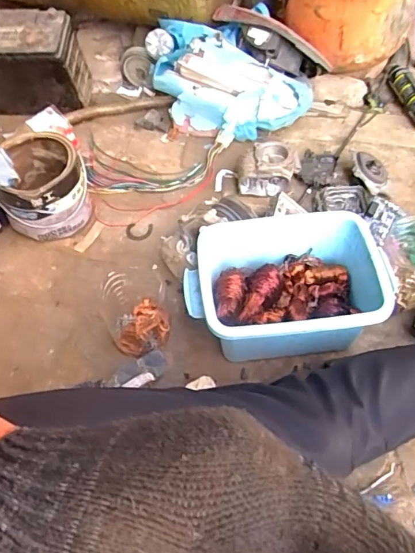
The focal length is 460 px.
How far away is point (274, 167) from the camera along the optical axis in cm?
90.3

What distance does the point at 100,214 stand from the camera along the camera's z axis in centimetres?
96.0

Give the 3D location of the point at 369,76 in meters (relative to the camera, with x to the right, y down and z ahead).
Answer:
(0.399, -0.492, 1.097)

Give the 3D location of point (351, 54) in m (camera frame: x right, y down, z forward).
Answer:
(0.324, -0.501, 1.005)

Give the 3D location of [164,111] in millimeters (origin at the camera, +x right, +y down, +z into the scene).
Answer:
(-102, -394, 1076)

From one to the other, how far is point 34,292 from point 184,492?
824 millimetres

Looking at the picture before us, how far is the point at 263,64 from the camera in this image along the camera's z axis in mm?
997

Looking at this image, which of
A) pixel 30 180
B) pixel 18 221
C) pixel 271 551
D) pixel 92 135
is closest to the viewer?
pixel 271 551

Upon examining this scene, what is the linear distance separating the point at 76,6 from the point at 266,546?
4.384ft

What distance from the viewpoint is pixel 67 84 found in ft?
3.437

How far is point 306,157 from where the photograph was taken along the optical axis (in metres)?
0.980

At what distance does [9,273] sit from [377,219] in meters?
0.712

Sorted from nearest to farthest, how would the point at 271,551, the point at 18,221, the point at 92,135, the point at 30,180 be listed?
the point at 271,551 < the point at 18,221 < the point at 30,180 < the point at 92,135

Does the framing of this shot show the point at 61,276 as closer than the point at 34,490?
No

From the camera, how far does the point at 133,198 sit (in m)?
0.982

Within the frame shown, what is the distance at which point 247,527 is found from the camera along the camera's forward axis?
10.6 centimetres

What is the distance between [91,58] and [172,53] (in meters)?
0.391

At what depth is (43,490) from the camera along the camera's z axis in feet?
0.392

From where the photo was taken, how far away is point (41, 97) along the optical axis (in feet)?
3.611

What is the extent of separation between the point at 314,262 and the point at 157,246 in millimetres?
313

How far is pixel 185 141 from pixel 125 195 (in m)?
0.204

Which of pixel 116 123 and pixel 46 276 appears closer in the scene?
pixel 46 276

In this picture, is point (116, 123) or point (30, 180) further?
point (116, 123)
